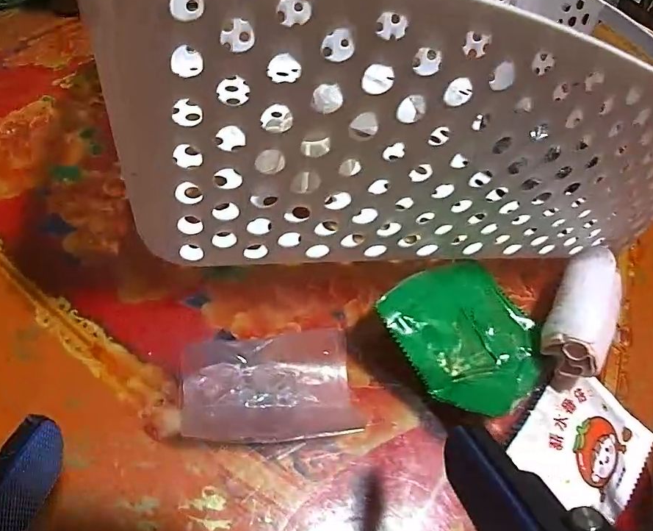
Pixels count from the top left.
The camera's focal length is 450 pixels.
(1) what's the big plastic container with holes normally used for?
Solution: storing or carrying household items
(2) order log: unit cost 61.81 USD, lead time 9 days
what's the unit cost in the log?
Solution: 61.81 USD
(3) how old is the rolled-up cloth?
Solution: Can't tell its age from a photo.
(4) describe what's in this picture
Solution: A light-coloured plastic basket with holes stands on a colourful orange and red patterned surface, with a green packet, a clear plastic wrapper, a rolled-up cloth and a white packet with a cartoon on it in front, and dark gripper tips at the bottom edge.
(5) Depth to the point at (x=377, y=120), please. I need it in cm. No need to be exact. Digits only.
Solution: 11
